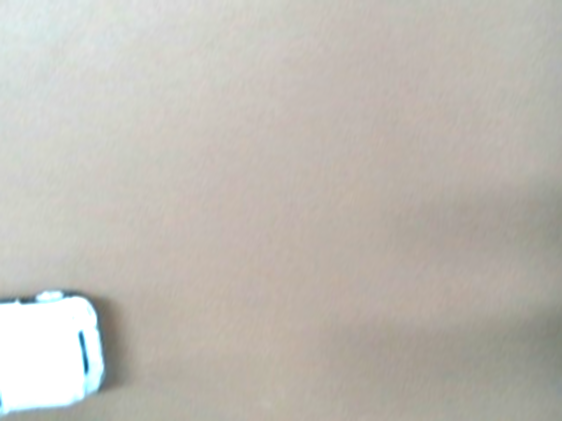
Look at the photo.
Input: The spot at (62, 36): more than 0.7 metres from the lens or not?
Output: No
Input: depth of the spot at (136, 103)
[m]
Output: 0.331
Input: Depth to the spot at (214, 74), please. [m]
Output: 0.324
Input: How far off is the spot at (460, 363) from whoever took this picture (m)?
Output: 0.335
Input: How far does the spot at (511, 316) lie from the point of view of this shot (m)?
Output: 0.328
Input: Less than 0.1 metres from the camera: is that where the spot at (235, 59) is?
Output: No
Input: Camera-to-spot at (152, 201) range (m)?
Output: 0.339
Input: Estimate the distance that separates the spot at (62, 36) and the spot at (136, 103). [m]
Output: 0.047
